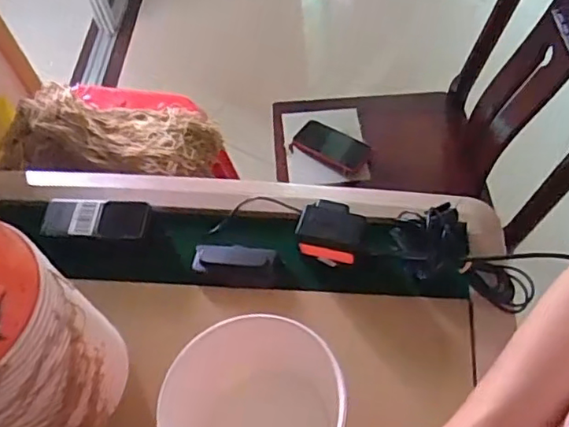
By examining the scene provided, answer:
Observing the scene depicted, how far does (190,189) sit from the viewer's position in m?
0.803

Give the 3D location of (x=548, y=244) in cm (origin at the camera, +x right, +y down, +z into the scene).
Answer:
(103.0, 12.1, 221.4)

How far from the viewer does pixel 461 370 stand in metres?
0.629

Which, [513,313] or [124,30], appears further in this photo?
[124,30]

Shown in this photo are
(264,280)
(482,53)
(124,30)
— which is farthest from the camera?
(124,30)

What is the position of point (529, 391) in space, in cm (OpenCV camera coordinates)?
(17.2, 12.5, 40.1)

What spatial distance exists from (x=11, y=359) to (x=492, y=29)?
1.043 m

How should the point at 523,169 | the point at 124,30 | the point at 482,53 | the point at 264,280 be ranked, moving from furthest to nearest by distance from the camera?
the point at 124,30 → the point at 482,53 → the point at 523,169 → the point at 264,280

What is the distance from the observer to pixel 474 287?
2.235 ft

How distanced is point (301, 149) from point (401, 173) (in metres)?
0.266

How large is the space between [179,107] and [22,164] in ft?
0.927

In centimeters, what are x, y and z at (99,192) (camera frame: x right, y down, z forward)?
(-25.1, -2.8, 81.3)

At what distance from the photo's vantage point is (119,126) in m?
1.050

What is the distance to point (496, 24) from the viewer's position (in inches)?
44.87

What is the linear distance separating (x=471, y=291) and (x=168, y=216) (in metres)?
0.388

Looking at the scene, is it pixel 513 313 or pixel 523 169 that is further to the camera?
pixel 523 169

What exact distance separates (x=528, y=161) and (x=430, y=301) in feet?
1.452

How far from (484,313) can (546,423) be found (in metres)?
0.288

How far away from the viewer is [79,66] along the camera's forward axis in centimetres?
220.2

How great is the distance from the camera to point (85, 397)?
59.1 cm

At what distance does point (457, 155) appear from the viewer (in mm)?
1303

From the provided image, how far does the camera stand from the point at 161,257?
2.405ft

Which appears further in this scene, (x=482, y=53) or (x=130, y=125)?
(x=482, y=53)
